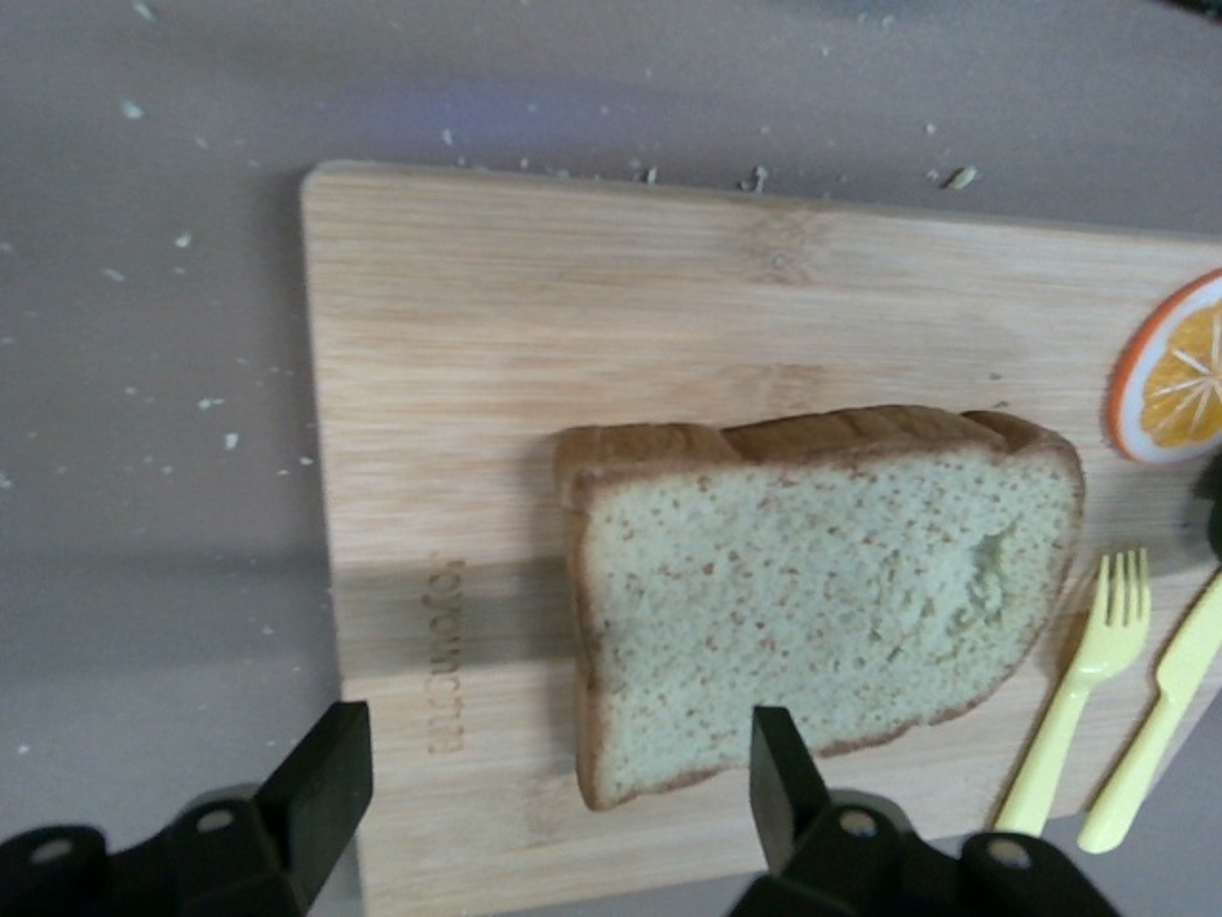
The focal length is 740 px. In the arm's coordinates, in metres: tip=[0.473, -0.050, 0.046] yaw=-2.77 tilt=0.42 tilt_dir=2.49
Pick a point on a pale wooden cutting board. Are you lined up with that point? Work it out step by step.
Pale wooden cutting board: at (480, 383)
Spot straight below the gripper: (540, 624)
Error right in the image ≈ -0.009 m
Error up in the image ≈ 0.070 m
Image right, in the arm's axes = (cos(yaw), sin(yaw)) = (cos(-2.77), sin(-2.77)) = (-0.932, -0.363)
Image up, in the arm's axes = (-sin(yaw), cos(yaw)) = (0.363, -0.932)
Move = error right × image right + error up × image up = -0.009 × (-0.932, -0.363) + 0.070 × (0.363, -0.932) = (0.034, -0.062) m
New position = tip + move = (0.473, -0.050) + (0.034, -0.062) = (0.507, -0.112) m
Length of the move = √(0.034² + (-0.062)²) = 0.071 m
Lined up (within 0.02 m)? 0.071 ≥ 0.02, so no
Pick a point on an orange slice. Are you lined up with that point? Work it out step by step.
Orange slice: at (1175, 369)
Spot straight below the gripper: (540, 624)
Error right in the image ≈ 0.177 m
Error up in the image ≈ 0.057 m
Image right, in the arm's axes = (cos(yaw), sin(yaw)) = (cos(-2.77), sin(-2.77)) = (-0.932, -0.363)
Image up, in the arm's axes = (-sin(yaw), cos(yaw)) = (0.363, -0.932)
Move = error right × image right + error up × image up = 0.177 × (-0.932, -0.363) + 0.057 × (0.363, -0.932) = (-0.144, -0.117) m
New position = tip + move = (0.473, -0.050) + (-0.144, -0.117) = (0.329, -0.167) m
Length of the move = √((-0.144)² + (-0.117)²) = 0.186 m
Lined up (within 0.02 m)? 0.186 ≥ 0.02, so no
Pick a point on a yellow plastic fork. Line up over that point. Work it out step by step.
Yellow plastic fork: at (1087, 690)
Spot straight below the gripper: (540, 624)
Error right in the image ≈ 0.189 m
Error up in the image ≈ -0.064 m
Image right, in the arm's axes = (cos(yaw), sin(yaw)) = (cos(-2.77), sin(-2.77)) = (-0.932, -0.363)
Image up, in the arm's axes = (-sin(yaw), cos(yaw)) = (0.363, -0.932)
Move = error right × image right + error up × image up = 0.189 × (-0.932, -0.363) + (-0.064) × (0.363, -0.932) = (-0.199, -0.009) m
New position = tip + move = (0.473, -0.050) + (-0.199, -0.009) = (0.274, -0.059) m
Length of the move = √((-0.199)² + (-0.009)²) = 0.199 m
Already lined up (within 0.02 m)? 0.199 ≥ 0.02, so no
